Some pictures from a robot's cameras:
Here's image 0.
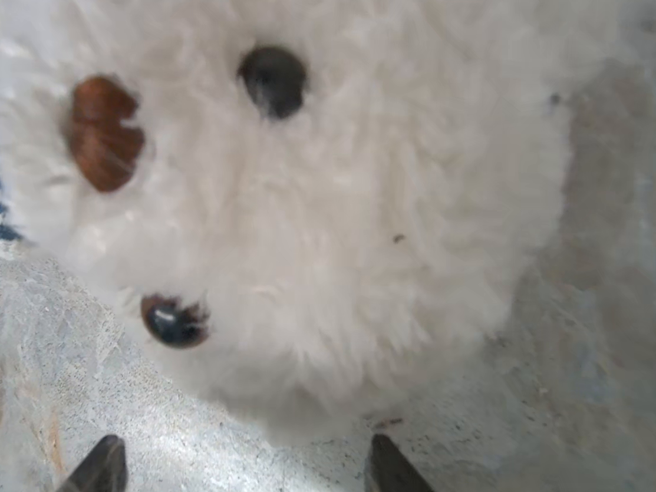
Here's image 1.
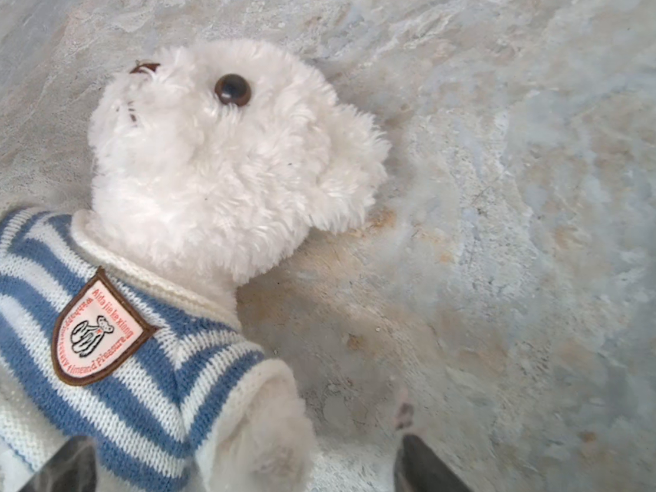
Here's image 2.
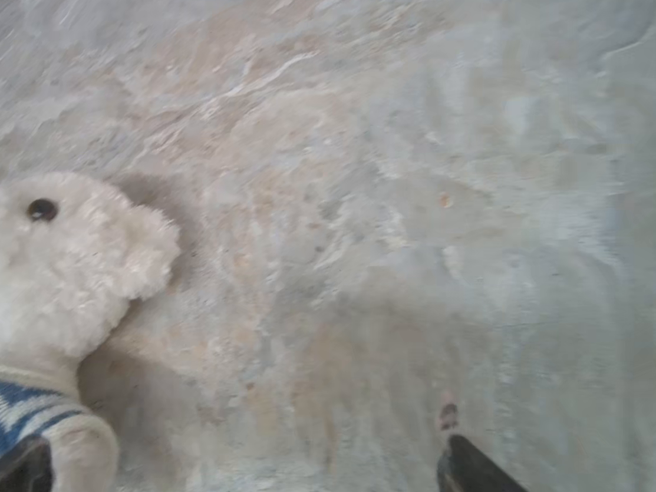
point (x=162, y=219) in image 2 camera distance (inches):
9.8
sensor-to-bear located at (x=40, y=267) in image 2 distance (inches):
7.4
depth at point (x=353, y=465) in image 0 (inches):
5.5
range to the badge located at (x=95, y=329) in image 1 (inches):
5.3
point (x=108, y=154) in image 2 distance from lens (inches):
12.8
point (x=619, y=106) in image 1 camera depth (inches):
9.1
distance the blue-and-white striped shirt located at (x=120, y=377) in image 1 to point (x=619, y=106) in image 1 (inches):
10.2
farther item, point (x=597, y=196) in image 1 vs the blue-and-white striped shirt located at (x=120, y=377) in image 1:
point (x=597, y=196) in image 1
